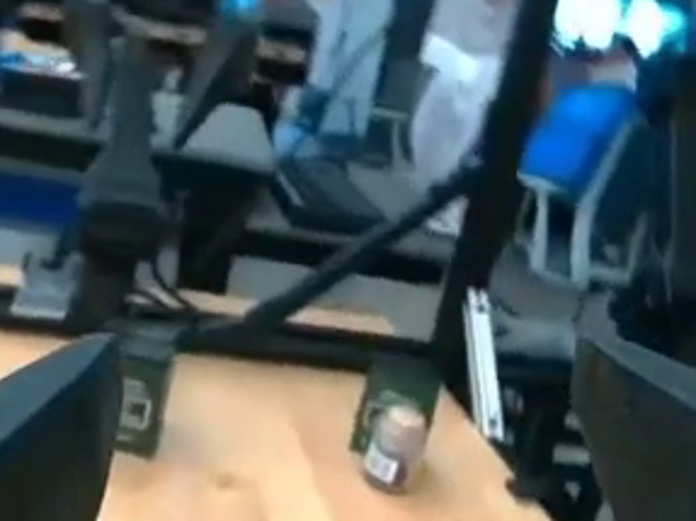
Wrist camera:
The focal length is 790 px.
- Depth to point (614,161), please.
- 299.3 cm from the camera.
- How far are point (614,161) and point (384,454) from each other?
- Around 261.5 cm, point to point.
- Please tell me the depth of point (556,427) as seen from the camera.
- It's roughly 89.0 cm from the lens.
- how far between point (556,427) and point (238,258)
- Roughly 47.1 cm.
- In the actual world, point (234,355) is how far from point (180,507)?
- Somewhere around 26.6 cm.
